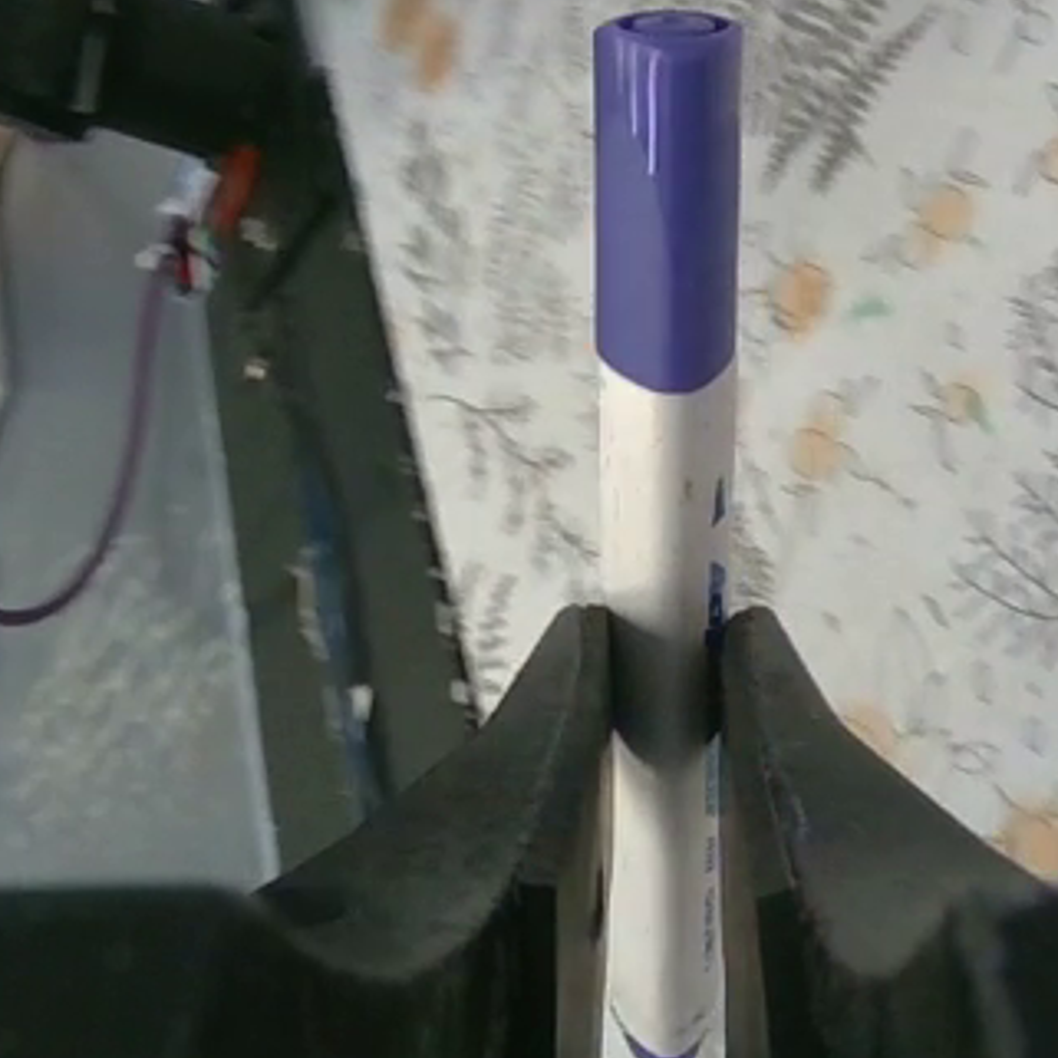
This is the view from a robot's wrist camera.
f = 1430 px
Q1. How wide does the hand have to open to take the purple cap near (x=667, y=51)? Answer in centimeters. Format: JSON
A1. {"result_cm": 1.2}

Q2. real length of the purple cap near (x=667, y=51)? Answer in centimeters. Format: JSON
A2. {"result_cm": 3.2}

